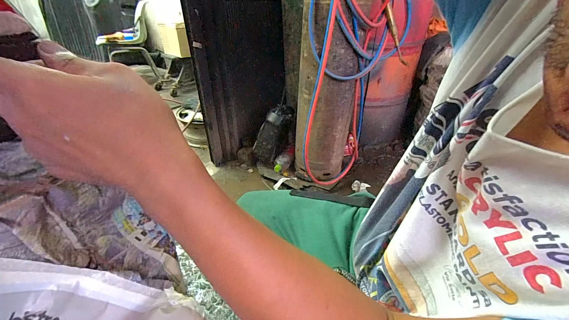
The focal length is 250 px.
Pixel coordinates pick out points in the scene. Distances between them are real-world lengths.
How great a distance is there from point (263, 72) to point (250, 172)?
1.770 feet

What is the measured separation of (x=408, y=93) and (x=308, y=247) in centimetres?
122.3

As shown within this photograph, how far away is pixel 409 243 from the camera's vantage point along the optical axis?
0.912 feet

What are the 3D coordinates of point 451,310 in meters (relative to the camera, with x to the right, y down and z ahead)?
(0.165, 0.149, 0.246)

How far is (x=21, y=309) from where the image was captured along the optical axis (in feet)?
0.61

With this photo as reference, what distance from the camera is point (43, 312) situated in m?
0.19

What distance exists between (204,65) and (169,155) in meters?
1.15

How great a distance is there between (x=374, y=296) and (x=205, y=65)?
1.16 meters

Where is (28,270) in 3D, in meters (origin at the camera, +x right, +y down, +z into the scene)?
(-0.189, 0.081, 0.183)

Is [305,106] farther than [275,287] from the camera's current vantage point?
Yes

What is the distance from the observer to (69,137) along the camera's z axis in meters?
0.16

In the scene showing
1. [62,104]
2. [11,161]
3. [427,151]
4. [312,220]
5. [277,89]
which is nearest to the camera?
[62,104]

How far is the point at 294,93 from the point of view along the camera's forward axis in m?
1.39

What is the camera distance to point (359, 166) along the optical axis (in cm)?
135.0

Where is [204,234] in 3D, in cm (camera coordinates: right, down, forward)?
(-5.4, 5.0, 16.7)

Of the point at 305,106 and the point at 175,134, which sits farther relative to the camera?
the point at 305,106

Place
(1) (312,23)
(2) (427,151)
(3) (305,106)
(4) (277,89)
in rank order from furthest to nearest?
(4) (277,89), (3) (305,106), (1) (312,23), (2) (427,151)

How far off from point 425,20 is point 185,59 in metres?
1.82

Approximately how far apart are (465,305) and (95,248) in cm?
35.9

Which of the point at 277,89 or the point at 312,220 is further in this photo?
the point at 277,89

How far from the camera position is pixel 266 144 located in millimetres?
1252

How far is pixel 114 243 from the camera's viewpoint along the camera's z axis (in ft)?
0.87

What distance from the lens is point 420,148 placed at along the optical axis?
0.27 metres
